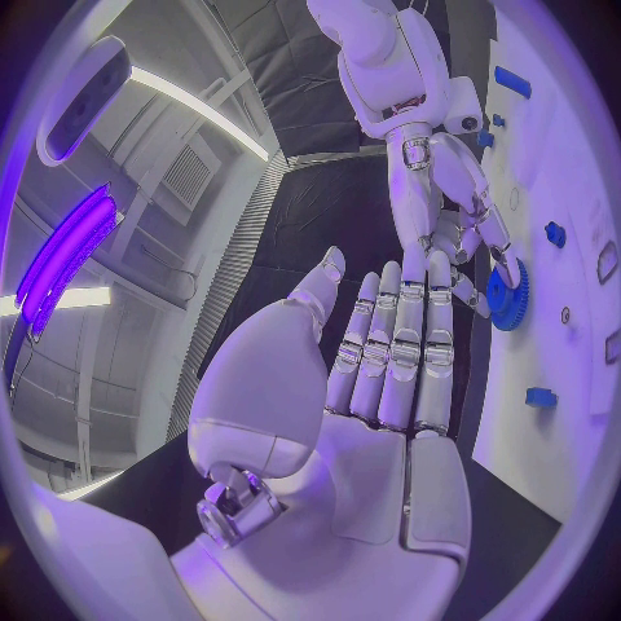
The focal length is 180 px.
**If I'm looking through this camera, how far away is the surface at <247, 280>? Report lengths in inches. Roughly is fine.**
45 inches.

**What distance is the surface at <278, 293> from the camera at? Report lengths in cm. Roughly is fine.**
99 centimeters.

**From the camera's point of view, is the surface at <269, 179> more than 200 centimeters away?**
No.

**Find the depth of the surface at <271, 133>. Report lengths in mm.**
1783 millimeters.

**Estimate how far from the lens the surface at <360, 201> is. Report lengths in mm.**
902 millimeters.

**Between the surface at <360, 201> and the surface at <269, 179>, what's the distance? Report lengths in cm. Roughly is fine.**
94 centimeters.

